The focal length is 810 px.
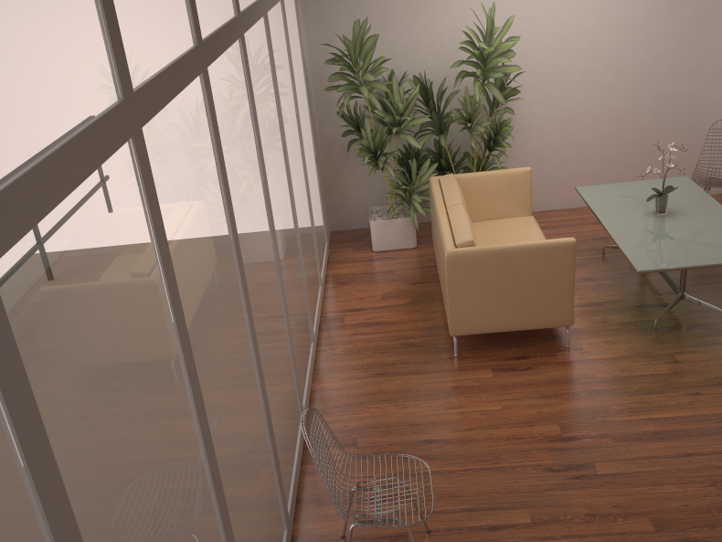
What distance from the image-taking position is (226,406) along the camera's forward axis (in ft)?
9.83

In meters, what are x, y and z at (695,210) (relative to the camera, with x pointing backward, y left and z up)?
(-6.33, -2.55, 0.45)

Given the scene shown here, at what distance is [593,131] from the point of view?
801 cm

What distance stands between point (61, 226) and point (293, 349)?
323 cm

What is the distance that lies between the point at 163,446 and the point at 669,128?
7015mm

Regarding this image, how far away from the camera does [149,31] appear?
250cm

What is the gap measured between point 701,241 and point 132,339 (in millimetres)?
4765

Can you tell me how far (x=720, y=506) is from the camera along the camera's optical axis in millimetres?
4066

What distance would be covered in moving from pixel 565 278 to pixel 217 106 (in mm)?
2991

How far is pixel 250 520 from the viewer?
3.22 metres

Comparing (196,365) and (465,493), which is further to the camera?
(465,493)

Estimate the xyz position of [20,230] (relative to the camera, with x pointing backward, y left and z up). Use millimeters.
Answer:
(-1485, 632, 75)

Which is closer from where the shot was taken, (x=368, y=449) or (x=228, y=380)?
(x=228, y=380)

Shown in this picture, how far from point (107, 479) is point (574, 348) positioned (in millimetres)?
4420

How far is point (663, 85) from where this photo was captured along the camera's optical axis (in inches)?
308

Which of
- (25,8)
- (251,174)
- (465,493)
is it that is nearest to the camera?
(25,8)

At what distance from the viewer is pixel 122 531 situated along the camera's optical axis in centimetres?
183

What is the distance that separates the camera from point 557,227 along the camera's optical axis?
25.8 ft

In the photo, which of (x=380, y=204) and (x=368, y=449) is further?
(x=380, y=204)

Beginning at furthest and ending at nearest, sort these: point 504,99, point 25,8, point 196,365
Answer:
point 504,99 > point 196,365 > point 25,8

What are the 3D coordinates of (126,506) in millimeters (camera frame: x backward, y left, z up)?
(-1875, 562, -564)

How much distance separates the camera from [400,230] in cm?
768

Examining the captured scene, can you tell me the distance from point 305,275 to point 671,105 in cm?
421
